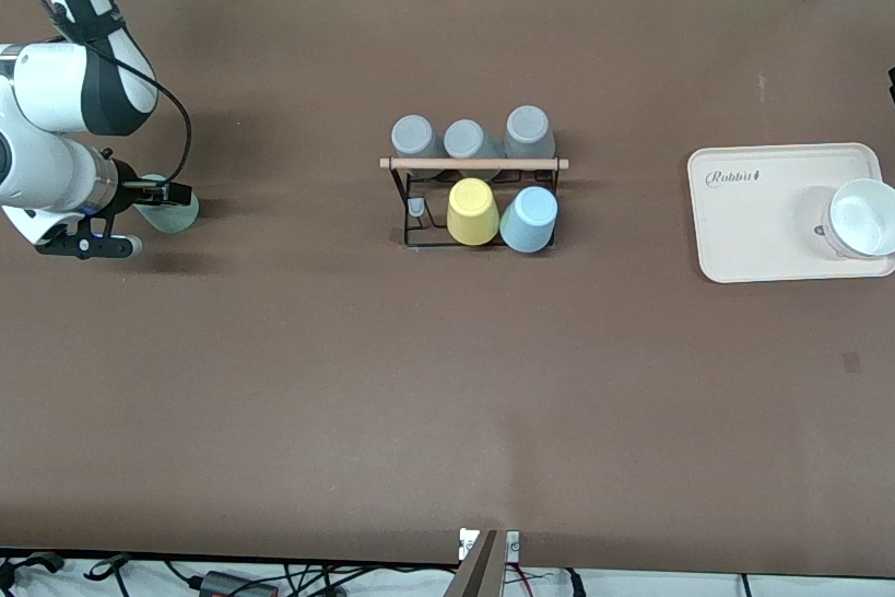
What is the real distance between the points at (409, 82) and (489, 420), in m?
0.57
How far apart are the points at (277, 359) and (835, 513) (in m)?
0.82
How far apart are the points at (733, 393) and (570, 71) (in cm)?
57.6
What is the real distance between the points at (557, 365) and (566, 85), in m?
0.47
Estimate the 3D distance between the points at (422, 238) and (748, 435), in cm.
55.8
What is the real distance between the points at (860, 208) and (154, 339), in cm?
109.0
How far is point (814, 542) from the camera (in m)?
0.97
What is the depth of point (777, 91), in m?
1.18
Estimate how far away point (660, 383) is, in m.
1.04
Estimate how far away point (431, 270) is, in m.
1.09
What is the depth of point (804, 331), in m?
1.06
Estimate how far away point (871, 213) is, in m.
1.10
